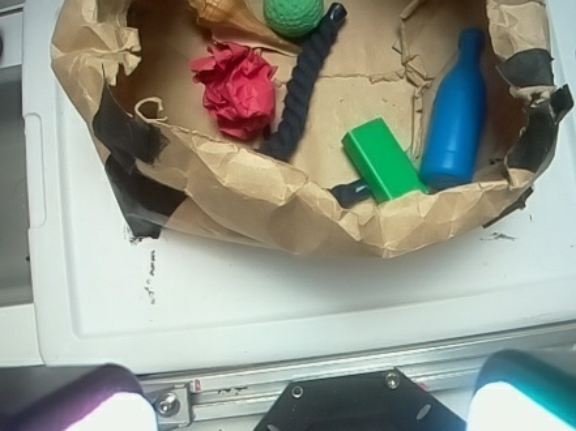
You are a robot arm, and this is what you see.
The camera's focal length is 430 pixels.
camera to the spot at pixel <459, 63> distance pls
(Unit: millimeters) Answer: 285 mm
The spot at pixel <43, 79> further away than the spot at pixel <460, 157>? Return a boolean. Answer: true
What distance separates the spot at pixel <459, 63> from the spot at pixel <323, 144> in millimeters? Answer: 105 mm
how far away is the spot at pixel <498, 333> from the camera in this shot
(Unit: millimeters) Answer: 283 mm
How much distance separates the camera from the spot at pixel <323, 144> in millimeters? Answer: 298 mm
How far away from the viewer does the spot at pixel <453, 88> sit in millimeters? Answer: 277 mm
